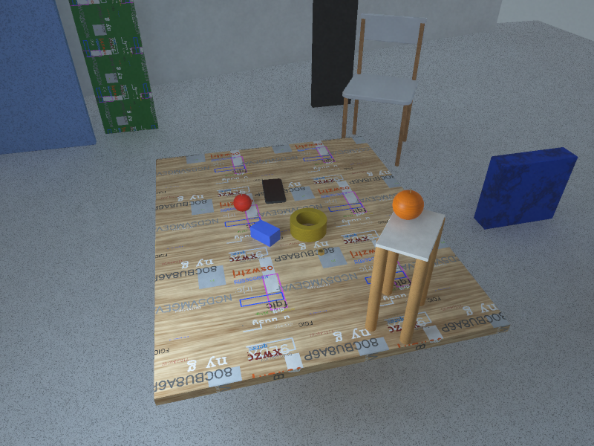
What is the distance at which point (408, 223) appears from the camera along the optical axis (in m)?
1.011

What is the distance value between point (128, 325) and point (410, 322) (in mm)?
1385

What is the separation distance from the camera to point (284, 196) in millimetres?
1579

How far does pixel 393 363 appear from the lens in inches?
71.71

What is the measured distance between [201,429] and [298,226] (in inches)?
32.48

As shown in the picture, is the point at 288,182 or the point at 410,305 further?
the point at 288,182

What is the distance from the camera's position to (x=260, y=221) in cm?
141.0

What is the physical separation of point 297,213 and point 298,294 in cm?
30.7

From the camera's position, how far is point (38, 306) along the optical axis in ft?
6.781

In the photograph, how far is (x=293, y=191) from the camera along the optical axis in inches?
63.80

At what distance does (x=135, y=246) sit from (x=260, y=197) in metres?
1.113

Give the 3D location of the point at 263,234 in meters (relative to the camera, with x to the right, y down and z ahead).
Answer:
(-0.099, 0.034, 1.364)

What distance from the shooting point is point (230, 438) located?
5.182 ft

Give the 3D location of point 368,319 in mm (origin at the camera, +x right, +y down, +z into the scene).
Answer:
(173, 232, 1096)

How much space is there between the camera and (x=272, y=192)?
5.255 feet

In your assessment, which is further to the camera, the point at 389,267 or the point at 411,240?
the point at 389,267

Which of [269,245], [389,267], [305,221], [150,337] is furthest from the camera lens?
[150,337]
